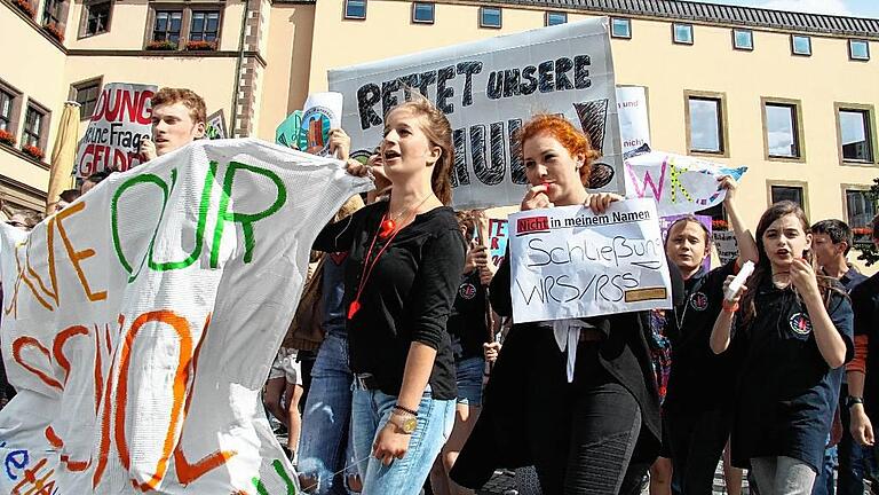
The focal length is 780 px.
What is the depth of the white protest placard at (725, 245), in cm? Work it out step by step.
Endpoints: (722, 230), (722, 265)
True size ≈ 34.4 cm
Size in the image = 265 - 230 = 35 px
Distance from the camera = focal length * true size / size in the image = 780 * 34.4 / 35 = 766.6 cm
